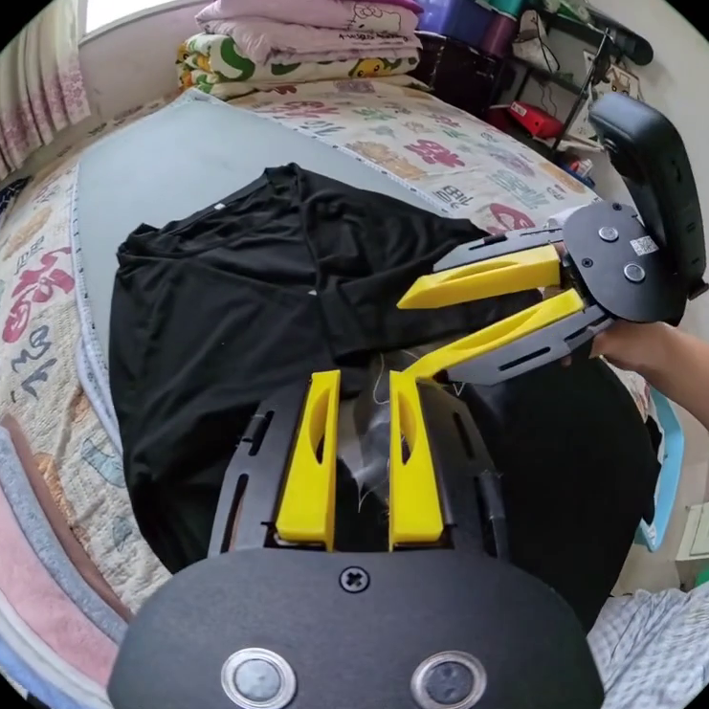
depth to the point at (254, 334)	11 inches
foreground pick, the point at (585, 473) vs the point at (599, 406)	the point at (585, 473)
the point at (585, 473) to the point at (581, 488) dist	1 inch
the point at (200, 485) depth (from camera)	8 inches
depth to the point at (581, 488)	9 inches
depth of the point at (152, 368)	10 inches
